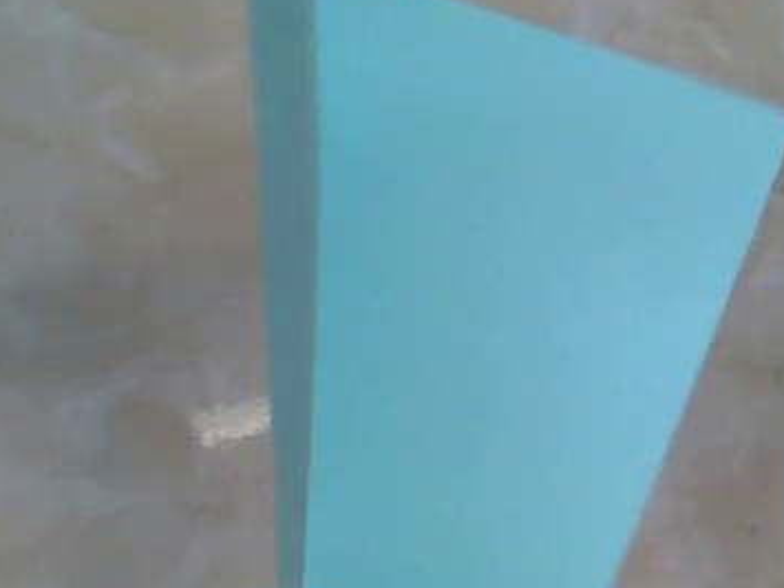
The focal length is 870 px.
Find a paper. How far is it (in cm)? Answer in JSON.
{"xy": [542, 202], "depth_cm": 10.2}
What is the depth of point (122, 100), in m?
0.215
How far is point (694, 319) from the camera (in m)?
0.105
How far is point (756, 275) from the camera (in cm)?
31.2
